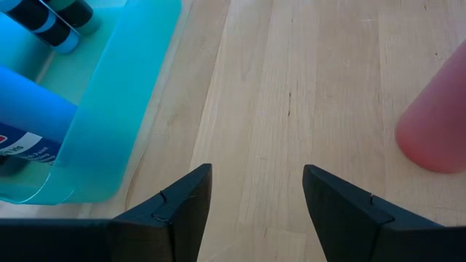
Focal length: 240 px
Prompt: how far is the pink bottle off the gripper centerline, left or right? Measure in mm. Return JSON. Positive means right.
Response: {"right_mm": 94}

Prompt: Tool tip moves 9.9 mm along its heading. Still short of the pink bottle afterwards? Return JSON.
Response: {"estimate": true}

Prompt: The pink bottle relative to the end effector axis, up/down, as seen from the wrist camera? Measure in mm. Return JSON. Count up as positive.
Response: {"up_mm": 15}

